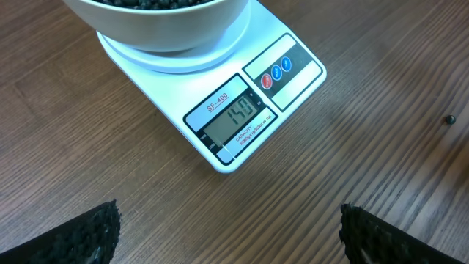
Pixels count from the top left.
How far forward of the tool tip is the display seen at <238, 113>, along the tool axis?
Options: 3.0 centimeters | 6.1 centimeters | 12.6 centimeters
12.6 centimeters
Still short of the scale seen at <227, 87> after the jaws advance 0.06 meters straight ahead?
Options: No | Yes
Yes
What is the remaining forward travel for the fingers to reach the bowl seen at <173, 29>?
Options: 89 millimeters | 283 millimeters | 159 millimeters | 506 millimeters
89 millimeters
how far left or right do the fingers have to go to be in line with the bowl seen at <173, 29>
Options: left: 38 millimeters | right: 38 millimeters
left: 38 millimeters
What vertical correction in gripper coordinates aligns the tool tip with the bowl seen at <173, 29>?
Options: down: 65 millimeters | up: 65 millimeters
up: 65 millimeters
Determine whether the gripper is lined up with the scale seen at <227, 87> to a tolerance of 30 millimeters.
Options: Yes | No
Yes
